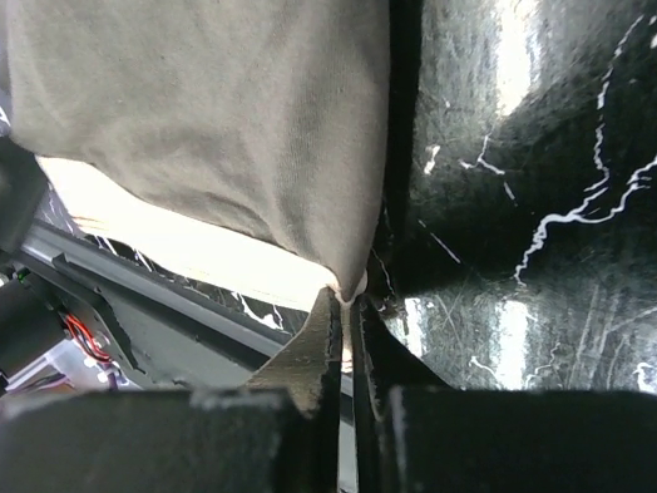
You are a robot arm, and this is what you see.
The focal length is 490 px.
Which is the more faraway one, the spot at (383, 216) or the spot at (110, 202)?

spot at (110, 202)

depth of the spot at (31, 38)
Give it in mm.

159

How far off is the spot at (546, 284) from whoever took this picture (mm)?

109

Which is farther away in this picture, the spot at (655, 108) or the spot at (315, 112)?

spot at (315, 112)

